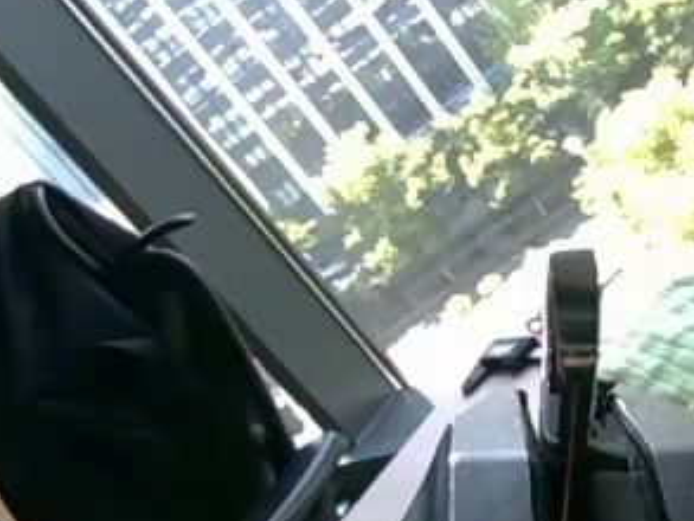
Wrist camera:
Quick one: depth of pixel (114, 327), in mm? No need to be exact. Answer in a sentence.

It's 987 millimeters away.

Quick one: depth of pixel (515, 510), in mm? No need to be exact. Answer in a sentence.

It's 71 millimeters away.

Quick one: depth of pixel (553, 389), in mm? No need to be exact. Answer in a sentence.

It's 78 millimeters away.

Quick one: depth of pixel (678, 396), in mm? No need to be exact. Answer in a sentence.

It's 504 millimeters away.

